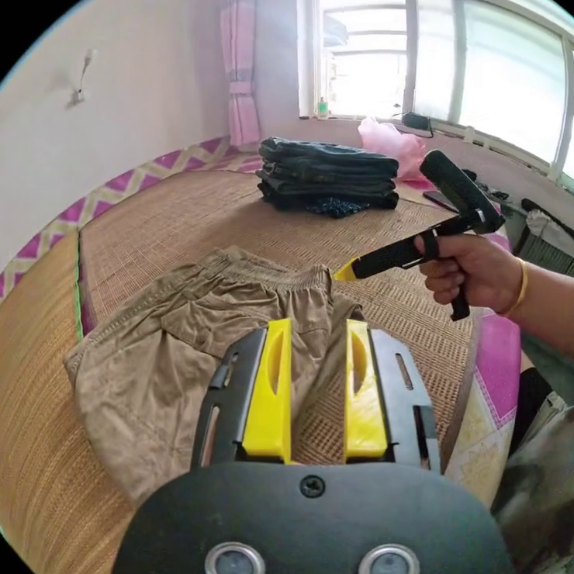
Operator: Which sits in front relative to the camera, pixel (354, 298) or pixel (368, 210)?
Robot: pixel (354, 298)
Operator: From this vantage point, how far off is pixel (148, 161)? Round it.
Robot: 177 cm
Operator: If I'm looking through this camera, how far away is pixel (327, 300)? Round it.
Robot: 43 cm
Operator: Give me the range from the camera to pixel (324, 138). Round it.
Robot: 182 cm
